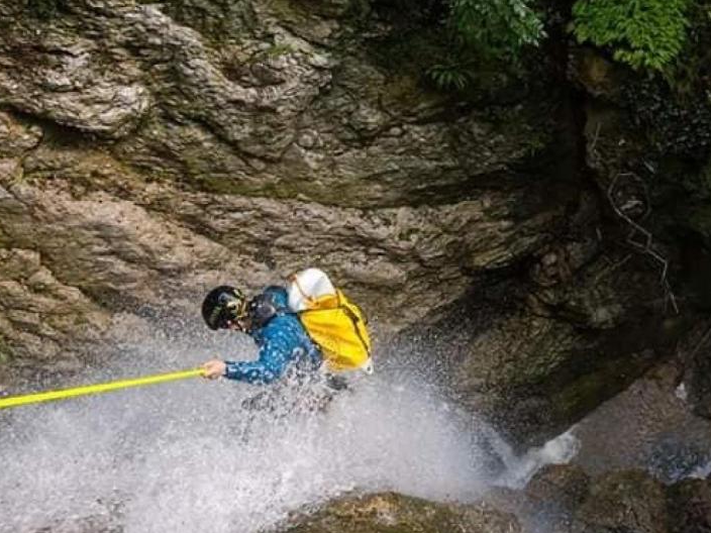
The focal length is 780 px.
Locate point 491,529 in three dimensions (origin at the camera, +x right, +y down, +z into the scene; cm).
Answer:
(125, 242, 716)

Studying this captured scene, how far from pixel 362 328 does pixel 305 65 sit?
274cm

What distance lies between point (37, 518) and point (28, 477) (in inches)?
25.8

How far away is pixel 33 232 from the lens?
7.89 m

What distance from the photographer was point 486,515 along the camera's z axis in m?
7.36

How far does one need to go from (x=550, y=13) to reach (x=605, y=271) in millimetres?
3284

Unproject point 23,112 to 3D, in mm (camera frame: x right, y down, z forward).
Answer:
(-3132, -1455, 7514)

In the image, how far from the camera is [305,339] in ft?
22.8

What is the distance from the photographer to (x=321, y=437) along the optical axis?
335 inches

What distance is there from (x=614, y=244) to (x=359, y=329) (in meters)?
4.05

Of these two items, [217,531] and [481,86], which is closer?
[217,531]

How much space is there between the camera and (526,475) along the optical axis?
1083 centimetres

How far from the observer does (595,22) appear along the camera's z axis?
7698 mm

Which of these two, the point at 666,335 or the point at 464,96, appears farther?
the point at 666,335

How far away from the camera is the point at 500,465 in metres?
10.7

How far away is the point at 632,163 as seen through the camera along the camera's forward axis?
869cm

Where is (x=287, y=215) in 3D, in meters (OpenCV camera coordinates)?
(-0.75, -0.56, 8.63)

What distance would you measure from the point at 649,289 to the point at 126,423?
645 cm

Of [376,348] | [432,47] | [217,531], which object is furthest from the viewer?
[376,348]

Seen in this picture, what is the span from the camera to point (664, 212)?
915 cm

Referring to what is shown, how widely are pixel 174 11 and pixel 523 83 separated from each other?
12.2 feet

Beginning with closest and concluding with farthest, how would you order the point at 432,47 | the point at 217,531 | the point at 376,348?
1. the point at 217,531
2. the point at 432,47
3. the point at 376,348

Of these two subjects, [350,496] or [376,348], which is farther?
[376,348]
